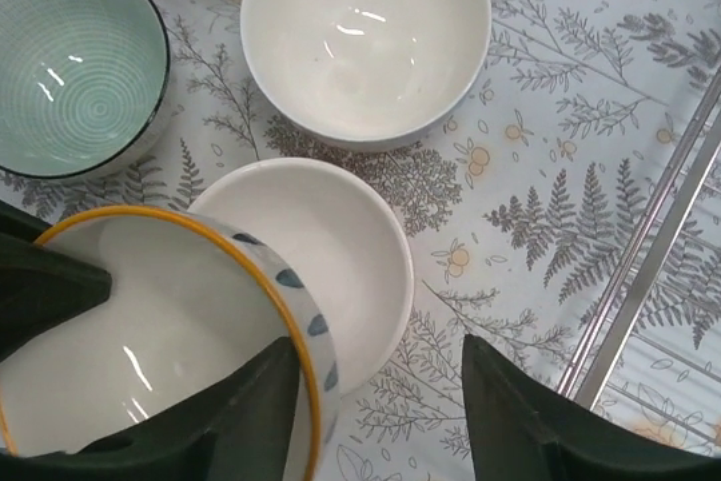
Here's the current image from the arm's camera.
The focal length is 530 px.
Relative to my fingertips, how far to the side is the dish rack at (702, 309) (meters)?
0.181 meters right or so.
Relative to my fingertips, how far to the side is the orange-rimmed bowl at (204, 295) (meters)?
0.063 meters left or so.
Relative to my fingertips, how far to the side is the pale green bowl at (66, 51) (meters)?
0.177 meters left or so.
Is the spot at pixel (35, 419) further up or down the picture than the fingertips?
The spot at pixel (35, 419) is further down in the picture.
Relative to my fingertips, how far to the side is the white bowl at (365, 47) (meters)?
0.011 meters left or so.
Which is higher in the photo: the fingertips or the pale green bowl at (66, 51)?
In the photo, the pale green bowl at (66, 51) appears higher than the fingertips.
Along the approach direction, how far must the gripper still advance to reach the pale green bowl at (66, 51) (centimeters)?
20.1 centimeters or so.
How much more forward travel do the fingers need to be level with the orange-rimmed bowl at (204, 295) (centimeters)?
Approx. 3.5 centimeters.
